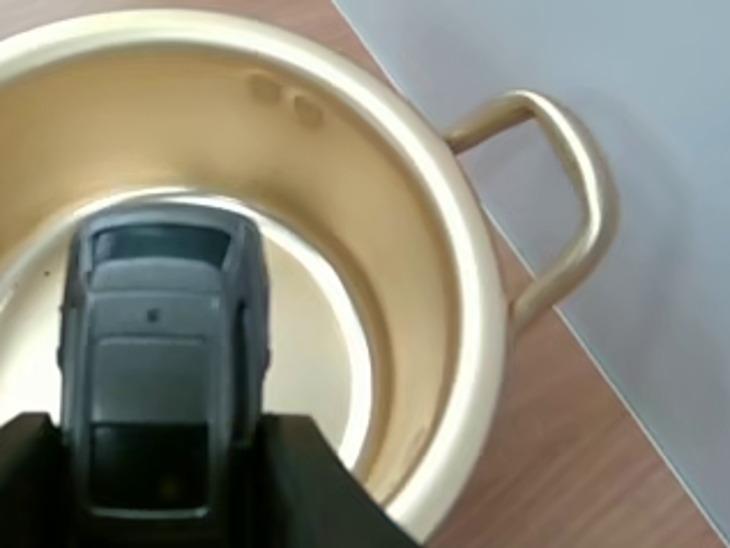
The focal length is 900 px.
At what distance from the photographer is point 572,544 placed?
268 millimetres

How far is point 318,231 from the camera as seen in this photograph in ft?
0.913

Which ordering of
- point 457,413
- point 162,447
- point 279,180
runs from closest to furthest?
point 162,447
point 457,413
point 279,180

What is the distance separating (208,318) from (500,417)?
18.6 centimetres

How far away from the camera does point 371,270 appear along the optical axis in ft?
0.867

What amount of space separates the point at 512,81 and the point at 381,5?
0.241 ft

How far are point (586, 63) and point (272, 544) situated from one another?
0.171 meters

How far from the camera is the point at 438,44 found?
290 millimetres

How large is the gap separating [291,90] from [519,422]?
12.2 cm

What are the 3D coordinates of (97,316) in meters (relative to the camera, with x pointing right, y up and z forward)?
(-0.032, -0.005, 0.106)

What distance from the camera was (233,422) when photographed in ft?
0.348

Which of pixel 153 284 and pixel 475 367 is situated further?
pixel 475 367

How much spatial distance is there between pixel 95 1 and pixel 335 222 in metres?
0.143

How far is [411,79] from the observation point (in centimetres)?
31.7

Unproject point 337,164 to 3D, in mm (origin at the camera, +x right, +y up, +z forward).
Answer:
(-8, 31, 253)

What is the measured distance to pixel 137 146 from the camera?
26.9cm

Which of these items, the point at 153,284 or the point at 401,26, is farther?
the point at 401,26

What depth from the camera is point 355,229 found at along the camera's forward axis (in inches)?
10.36

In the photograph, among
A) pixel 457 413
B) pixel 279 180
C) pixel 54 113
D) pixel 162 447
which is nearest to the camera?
pixel 162 447

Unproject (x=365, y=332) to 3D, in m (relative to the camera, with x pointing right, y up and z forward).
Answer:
(-0.001, -0.017, 0.271)

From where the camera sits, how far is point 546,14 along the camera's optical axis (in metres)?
0.235
